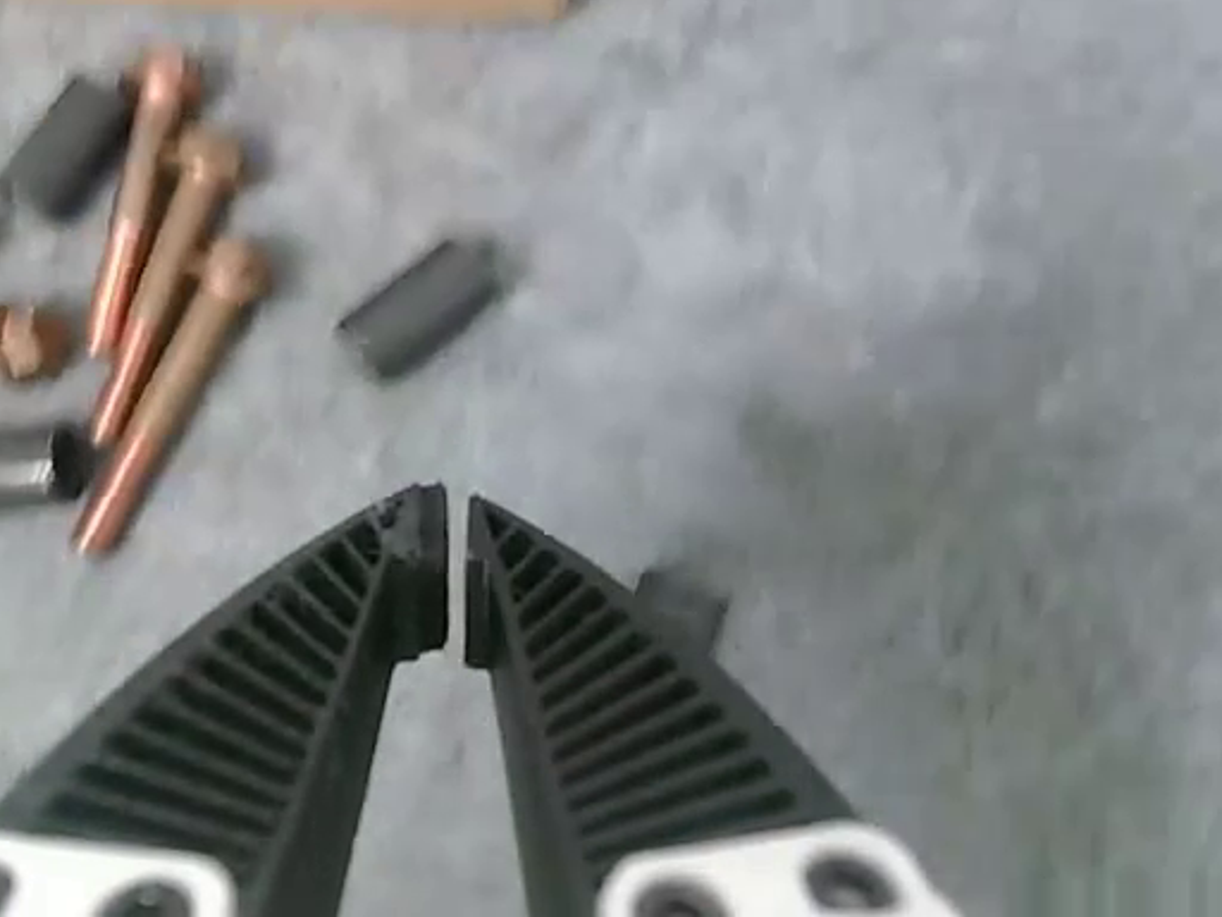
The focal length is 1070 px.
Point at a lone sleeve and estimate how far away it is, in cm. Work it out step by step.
Position in the image: (416, 299)
Edges: (403, 272), (454, 335)
Size in the image = sqrt((454 - 403)^2 + (335 - 272)^2) = 81 px
Real size ≈ 1.7 cm
Depth = focal length * real size / size in the image = 1070 * 1.7 / 81 = 22.5 cm
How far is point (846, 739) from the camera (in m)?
0.210
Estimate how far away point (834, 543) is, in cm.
22.1
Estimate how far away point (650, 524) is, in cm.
22.5
